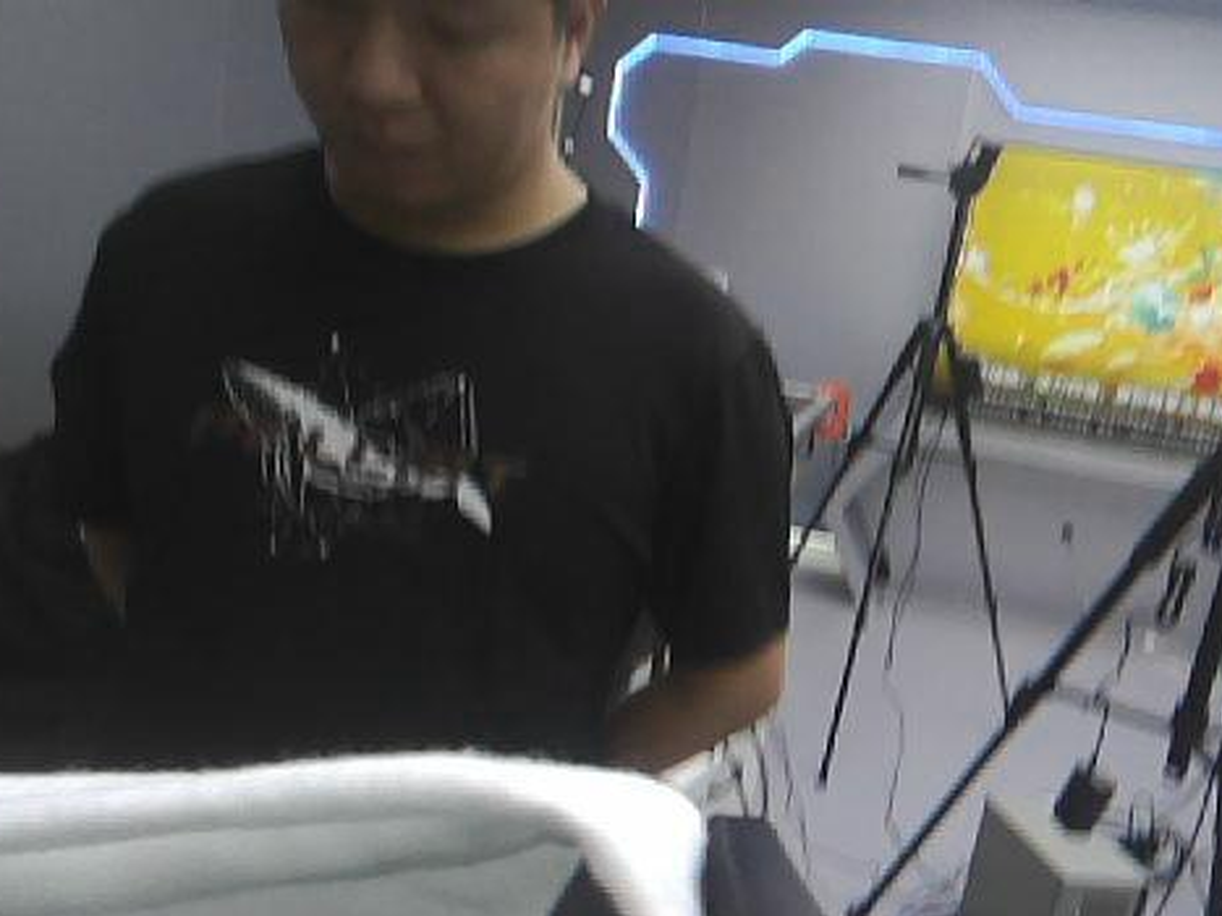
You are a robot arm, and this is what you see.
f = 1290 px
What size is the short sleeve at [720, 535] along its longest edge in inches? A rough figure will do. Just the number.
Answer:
7
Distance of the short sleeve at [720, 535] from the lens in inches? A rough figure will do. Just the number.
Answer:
30
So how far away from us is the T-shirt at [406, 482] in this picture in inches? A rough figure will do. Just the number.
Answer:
27
